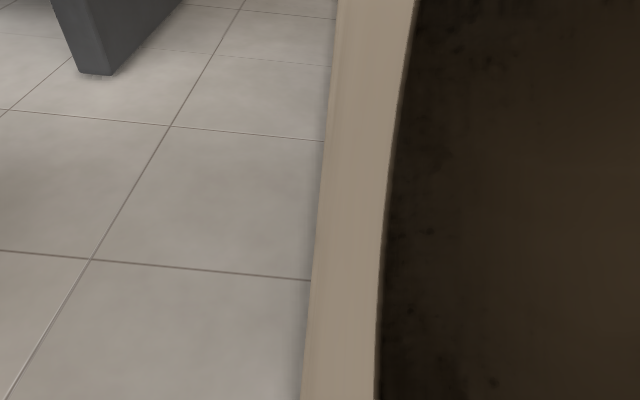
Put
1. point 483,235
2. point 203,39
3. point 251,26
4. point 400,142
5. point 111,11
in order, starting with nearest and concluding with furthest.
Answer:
point 483,235 → point 400,142 → point 111,11 → point 203,39 → point 251,26

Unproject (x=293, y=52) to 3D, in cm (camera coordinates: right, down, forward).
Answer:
(-10.0, -55.6, 141.2)

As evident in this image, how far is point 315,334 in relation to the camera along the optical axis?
11.4cm

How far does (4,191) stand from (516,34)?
3.395 ft

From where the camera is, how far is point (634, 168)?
0.088 meters

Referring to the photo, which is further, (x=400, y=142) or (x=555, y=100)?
(x=400, y=142)

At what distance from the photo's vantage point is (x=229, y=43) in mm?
1425

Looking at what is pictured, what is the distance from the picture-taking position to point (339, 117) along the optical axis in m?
0.094

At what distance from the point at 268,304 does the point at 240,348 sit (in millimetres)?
91

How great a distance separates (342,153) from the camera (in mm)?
64

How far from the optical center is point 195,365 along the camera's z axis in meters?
0.605

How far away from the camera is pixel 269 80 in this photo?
1254 mm

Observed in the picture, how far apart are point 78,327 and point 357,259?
0.762 m

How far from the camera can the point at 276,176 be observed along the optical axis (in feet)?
3.051

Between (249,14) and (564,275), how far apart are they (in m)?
1.781

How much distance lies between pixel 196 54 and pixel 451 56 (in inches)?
51.35

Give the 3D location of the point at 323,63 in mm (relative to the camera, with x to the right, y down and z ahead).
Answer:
(13, -499, 1368)

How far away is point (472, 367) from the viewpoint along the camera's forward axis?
0.161m

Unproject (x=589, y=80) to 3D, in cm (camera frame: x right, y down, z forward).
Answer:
(7.6, -3.4, 10.6)

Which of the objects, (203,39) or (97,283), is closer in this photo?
(97,283)

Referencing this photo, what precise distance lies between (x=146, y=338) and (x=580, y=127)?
2.251 ft

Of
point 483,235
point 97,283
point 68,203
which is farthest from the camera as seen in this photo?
point 68,203

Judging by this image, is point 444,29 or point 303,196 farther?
point 303,196
